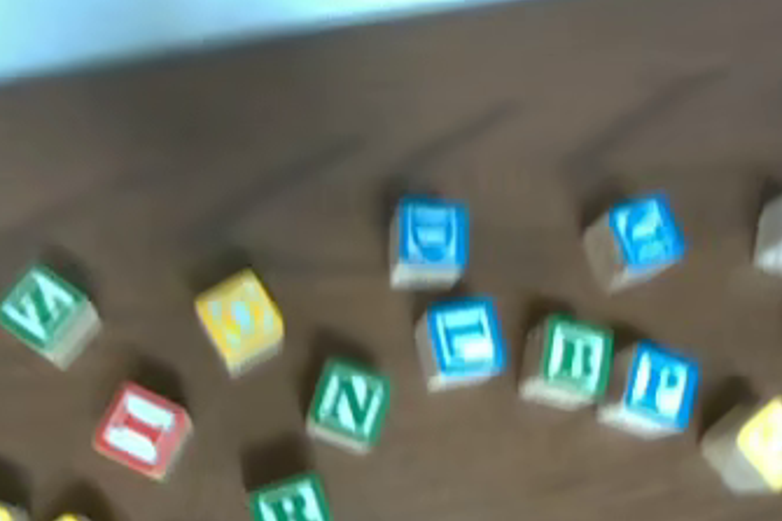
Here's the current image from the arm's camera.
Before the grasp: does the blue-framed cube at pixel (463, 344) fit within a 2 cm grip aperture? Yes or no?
No.
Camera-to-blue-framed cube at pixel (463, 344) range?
33.2 cm.
